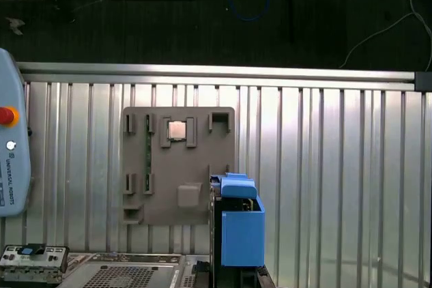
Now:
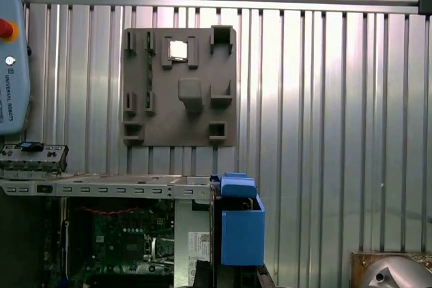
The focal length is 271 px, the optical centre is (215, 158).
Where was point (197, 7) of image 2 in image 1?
[196, 85]
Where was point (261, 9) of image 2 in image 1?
[259, 86]
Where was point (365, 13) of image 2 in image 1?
[362, 90]
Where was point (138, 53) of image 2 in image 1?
[137, 132]
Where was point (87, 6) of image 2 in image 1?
[86, 84]
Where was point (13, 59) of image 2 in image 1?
[14, 143]
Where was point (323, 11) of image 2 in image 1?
[321, 88]
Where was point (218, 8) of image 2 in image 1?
[217, 85]
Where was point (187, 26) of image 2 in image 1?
[185, 104]
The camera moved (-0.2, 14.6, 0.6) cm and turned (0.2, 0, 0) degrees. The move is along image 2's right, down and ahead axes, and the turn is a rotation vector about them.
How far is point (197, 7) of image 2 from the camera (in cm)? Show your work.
Same point in image 1: (196, 85)
Lens distortion: small
With the camera's turn undone = (196, 85) rotated by (-0.2, 0, 0) degrees = (196, 86)
Disparity in y = 86 - 7 = 79 px
Pixels from centre = 86 - 158 = -72 px
Depth = (focal length · move down - pixels from centre · move ahead) / disparity = (271 · 14.6 - (-72) · 0.6) / 79 = (3956.6 - (-43.2)) / 79 = 3999.8 / 79 = 50.6 cm
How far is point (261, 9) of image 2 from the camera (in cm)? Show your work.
Same point in image 1: (259, 86)
Lens distortion: small
With the camera's turn undone = (259, 86) rotated by (-0.2, 0, 0) degrees = (259, 87)
Disparity in y = 87 - 9 = 78 px
Pixels from centre = 87 - 158 = -71 px
Depth = (focal length · move down - pixels from centre · move ahead) / disparity = (271 · 14.6 - (-71) · 0.6) / 78 = (3956.6 - (-42.6)) / 78 = 3999.2 / 78 = 51.3 cm
